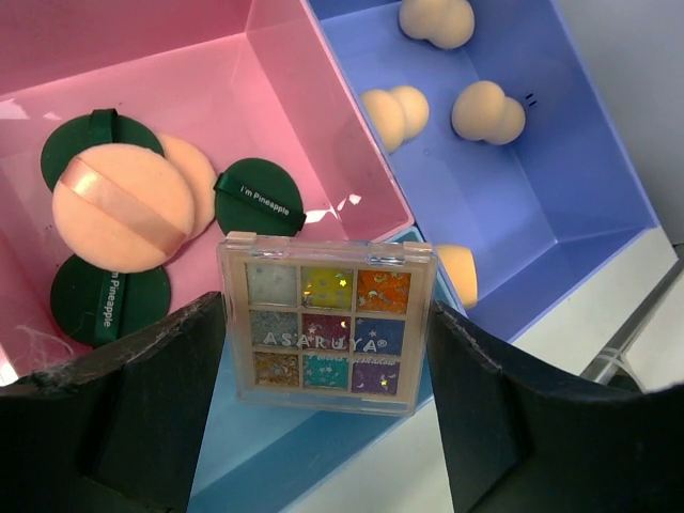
Estimate the distance between the camera and the spot at (175, 19). Answer in mm.
around 210 millimeters
For my depth test, please say which of the spot at (606, 280) and the spot at (39, 55) is the farther object.
the spot at (606, 280)
Which is farther from the spot the photo was taken from, the spot at (82, 488) or the spot at (210, 255)?
the spot at (210, 255)
Camera distance of the spot at (360, 19) (mm)?
around 288 millimeters
how far away is the spot at (175, 19) from the spot at (360, 19)
Answer in mm.
around 132 millimeters
